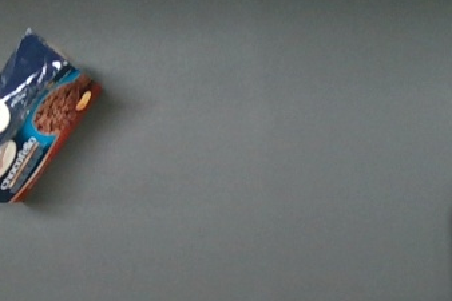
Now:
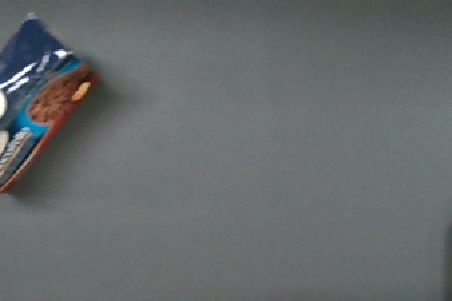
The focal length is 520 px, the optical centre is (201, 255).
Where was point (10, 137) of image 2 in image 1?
[18, 147]
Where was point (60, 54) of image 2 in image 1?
[57, 64]
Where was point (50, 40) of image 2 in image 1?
[47, 53]
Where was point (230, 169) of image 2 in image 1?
[231, 165]
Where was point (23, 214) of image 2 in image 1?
[37, 221]
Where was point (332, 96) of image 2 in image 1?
[326, 88]
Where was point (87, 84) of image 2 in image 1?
[89, 94]
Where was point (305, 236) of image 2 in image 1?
[309, 226]
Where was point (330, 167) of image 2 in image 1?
[330, 157]
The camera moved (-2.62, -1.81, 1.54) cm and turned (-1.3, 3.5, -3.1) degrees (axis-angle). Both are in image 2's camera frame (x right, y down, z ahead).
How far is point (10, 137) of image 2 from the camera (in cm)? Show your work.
Match in image 1: (18, 147)
Lens distortion: small
Corrected for the turn = (18, 147) rotated by (1.3, -3.5, 3.1) degrees = (-13, 121)
Disparity in x = -13 - 10 = -23 px
Pixels from centre = -13 - 201 = -214 px
Depth = (focal length * move right - pixels from centre * move ahead) / disparity = (520 * (-2.62) - (-214) * 1.54) / (-23) = (-1362.4 - (-329.56)) / (-23) = -1032.84 / (-23) = 44.9 cm
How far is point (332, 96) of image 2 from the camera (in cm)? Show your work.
Match in image 1: (326, 88)
Lens distortion: small
Corrected for the turn = (326, 88) rotated by (1.3, -3.5, 3.1) degrees = (303, 83)
Disparity in x = 303 - 332 = -29 px
Pixels from centre = 303 - 201 = 102 px
Depth = (focal length * move right - pixels from centre * move ahead) / disparity = (520 * (-2.62) - 102 * 1.54) / (-29) = (-1362.4 - 157.08) / (-29) = -1519.48 / (-29) = 52.4 cm
